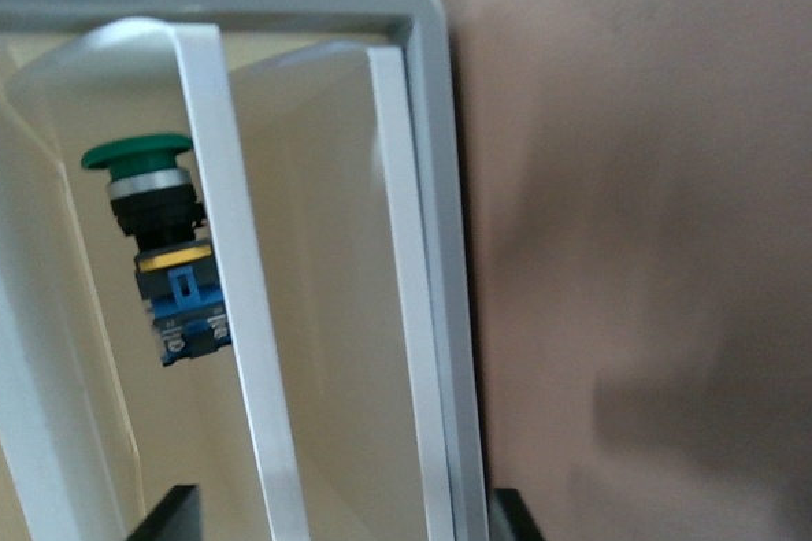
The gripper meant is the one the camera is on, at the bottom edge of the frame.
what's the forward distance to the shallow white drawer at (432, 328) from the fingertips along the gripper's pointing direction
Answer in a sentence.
Looking down the gripper's axis, the fingertips are behind the shallow white drawer at (432, 328) by 4.8 cm.

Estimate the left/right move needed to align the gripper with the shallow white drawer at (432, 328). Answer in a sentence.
The TCP must translate sideways to align with the shallow white drawer at (432, 328), by 3.1 cm to the right.

